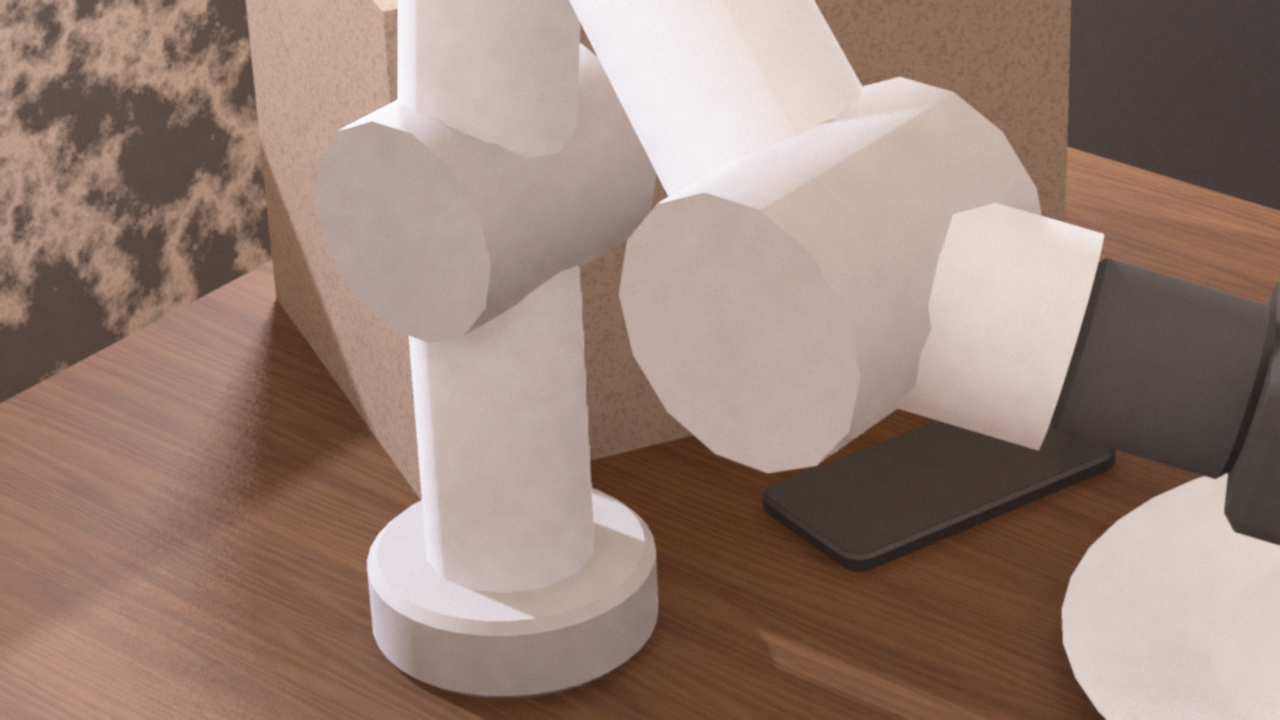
> What's the as-the-crow-flies distance from the point at 495,261 to the point at 197,286?
[A] 0.7 meters [B] 2.7 meters [C] 1.3 meters
A
> How much distance separates the camera from the phone at 924,490?
[A] 2.2 meters [B] 1.4 meters [C] 3.5 meters
B
> Depth comparison between the point at 197,286 and the point at 276,275: which is farther?
[A] the point at 276,275 [B] the point at 197,286
B
> Determine the distance from the phone at 924,490 to the point at 854,80.
[A] 0.2 meters [B] 0.4 meters [C] 0.1 meters
B
> What's the depth of the point at 854,80 in this frame?
[A] 1.5 meters [B] 1.0 meters [C] 0.7 meters
B
> Checking: how far is the point at 495,261 from my camera right now?
[A] 0.6 meters [B] 1.2 meters [C] 0.3 meters
B
